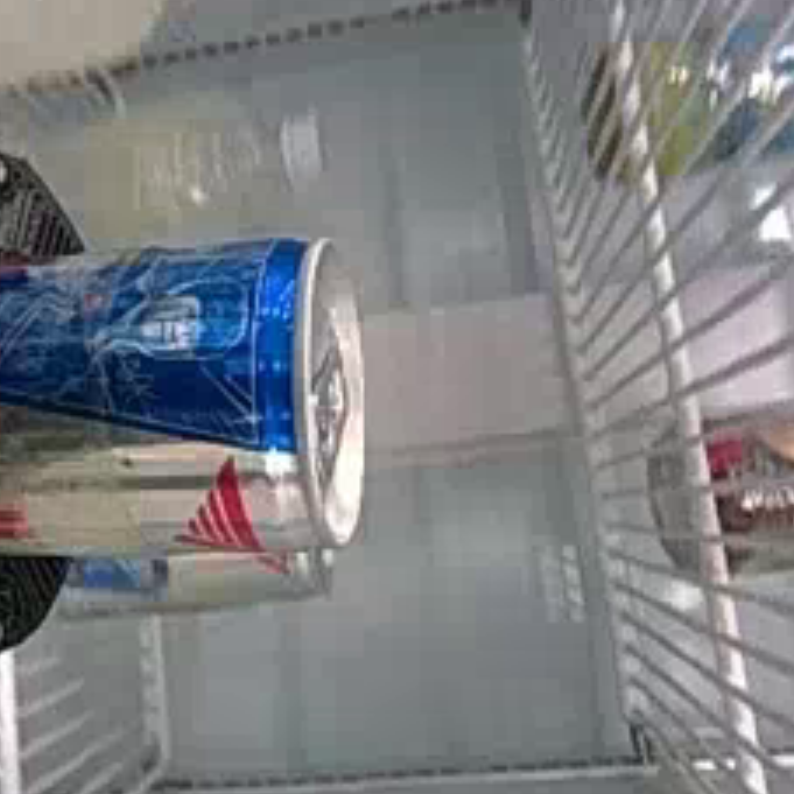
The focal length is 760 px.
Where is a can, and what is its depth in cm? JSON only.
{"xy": [92, 403], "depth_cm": 11.4}
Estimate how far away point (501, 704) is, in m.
0.46
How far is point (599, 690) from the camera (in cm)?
45.5
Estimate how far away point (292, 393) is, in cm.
10.8
